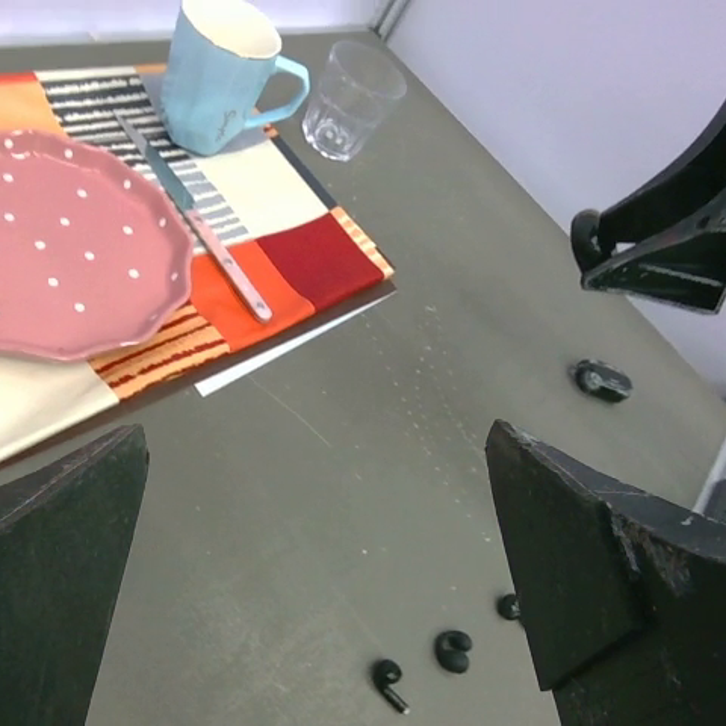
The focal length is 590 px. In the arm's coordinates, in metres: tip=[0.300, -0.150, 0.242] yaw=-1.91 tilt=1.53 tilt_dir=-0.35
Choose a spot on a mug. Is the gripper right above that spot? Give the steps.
Mug: pixel (223, 56)
Spot straight below the gripper: (150, 636)
Offset right in the image ≈ -0.037 m (measured parallel to the ground, though from here the point appears right of the landing spot)
Offset up in the image ≈ 0.377 m
Image right, in the arm's axes = (cos(yaw), sin(yaw)) = (cos(-1.91), sin(-1.91)) = (-0.333, -0.943)
Image up, in the arm's axes = (-sin(yaw), cos(yaw)) = (0.943, -0.333)
Move = offset right × image right + offset up × image up = -0.037 × (-0.333, -0.943) + 0.377 × (0.943, -0.333) = (0.368, -0.091) m
Goal = tip + move = (0.300, -0.150) + (0.368, -0.091) = (0.668, -0.241) m
Distance to move = √(0.368² + (-0.091)²) = 0.379 m
Lined up (within 0.02 m)? 0.379 ≥ 0.02, so no
